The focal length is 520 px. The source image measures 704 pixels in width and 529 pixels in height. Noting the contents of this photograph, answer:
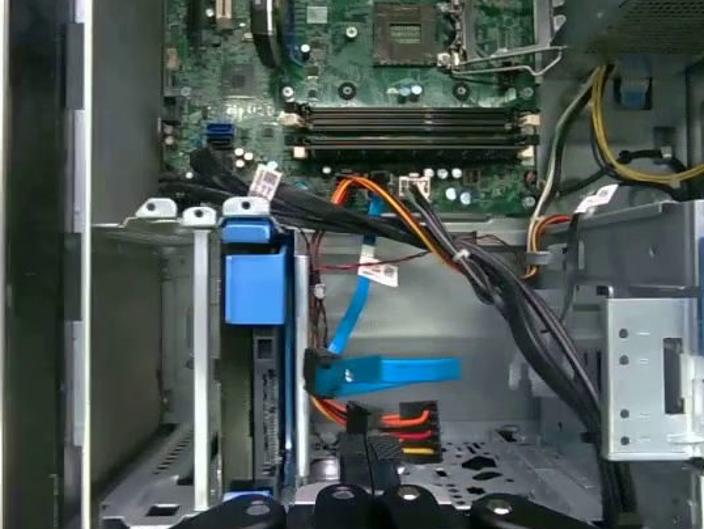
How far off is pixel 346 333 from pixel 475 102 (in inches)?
6.97

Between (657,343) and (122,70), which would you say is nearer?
(657,343)

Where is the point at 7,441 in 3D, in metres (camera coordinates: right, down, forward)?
(-0.119, 0.061, 0.174)

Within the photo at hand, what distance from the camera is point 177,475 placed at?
235 millimetres

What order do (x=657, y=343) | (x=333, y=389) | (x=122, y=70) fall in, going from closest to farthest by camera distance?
(x=333, y=389) < (x=657, y=343) < (x=122, y=70)

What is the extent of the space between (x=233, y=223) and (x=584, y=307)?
25.7 cm

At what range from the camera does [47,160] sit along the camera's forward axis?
0.577ft

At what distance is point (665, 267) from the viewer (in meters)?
0.217

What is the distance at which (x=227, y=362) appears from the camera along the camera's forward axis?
0.199 m

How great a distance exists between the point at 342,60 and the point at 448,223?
0.420ft

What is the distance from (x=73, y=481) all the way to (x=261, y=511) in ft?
0.368

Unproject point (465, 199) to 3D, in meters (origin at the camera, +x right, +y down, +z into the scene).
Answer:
(0.072, -0.041, 0.335)

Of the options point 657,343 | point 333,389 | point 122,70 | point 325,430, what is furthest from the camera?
point 325,430

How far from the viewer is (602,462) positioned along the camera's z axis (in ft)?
0.728

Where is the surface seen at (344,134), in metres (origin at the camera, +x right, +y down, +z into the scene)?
(-0.005, -0.083, 0.329)

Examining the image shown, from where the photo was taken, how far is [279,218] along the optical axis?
0.908 ft

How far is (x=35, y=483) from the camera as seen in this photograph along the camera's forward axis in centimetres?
17.4

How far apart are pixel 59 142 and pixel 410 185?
0.196 meters

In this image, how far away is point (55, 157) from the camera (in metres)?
0.176

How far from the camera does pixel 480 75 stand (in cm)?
34.4

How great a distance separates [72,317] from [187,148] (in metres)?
0.179

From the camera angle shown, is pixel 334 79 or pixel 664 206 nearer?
pixel 664 206

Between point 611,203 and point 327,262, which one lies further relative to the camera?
point 327,262
